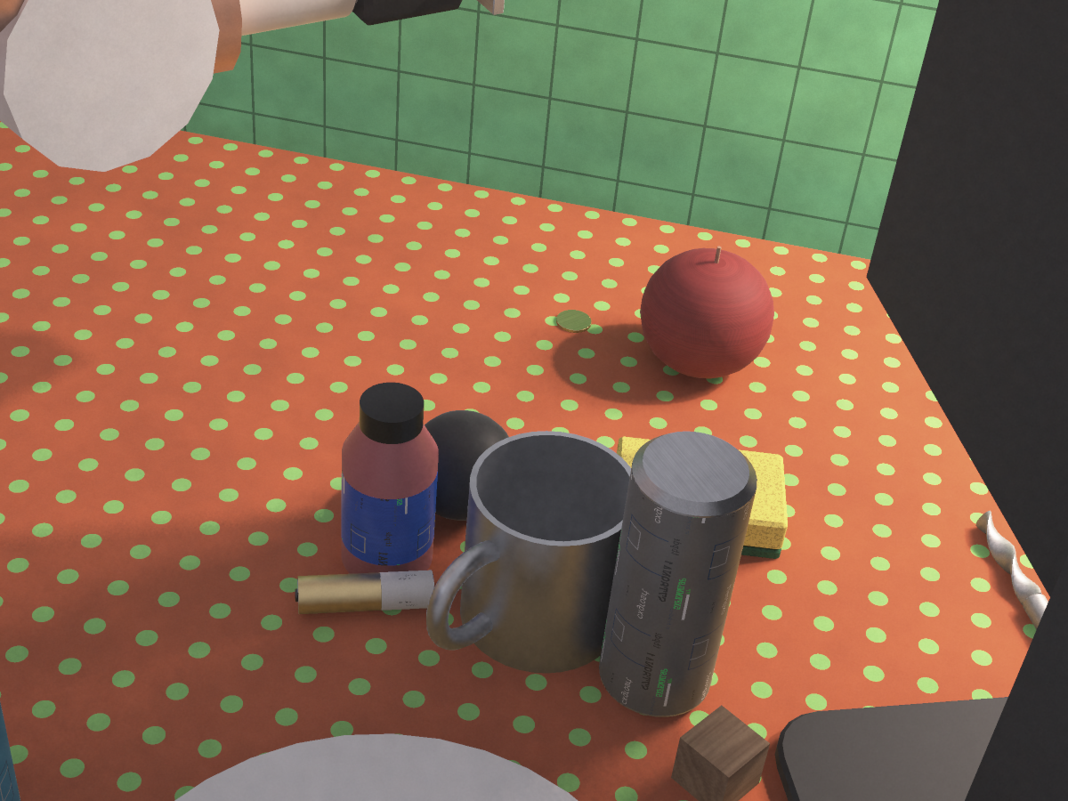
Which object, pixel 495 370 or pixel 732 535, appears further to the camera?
pixel 495 370

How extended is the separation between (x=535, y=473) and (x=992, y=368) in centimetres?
22.2

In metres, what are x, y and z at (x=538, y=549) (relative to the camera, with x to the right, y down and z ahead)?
(0.002, 0.065, 0.671)

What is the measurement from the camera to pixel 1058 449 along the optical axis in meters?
0.591

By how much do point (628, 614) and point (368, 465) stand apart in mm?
141

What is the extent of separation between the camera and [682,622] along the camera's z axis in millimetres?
661

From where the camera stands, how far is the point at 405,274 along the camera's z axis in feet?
3.180

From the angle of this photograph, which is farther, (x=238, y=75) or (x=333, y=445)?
(x=238, y=75)

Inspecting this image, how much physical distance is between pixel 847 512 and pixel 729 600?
17.7cm

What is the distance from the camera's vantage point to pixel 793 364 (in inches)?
36.56

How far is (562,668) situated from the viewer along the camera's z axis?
0.721 m

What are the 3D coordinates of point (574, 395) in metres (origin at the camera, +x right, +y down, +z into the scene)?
(0.023, -0.003, 0.887)

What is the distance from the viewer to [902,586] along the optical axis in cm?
78.6

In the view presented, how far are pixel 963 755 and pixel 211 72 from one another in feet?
1.467

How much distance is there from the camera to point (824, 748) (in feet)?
2.254

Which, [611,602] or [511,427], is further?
[511,427]

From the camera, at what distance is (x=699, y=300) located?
2.831ft
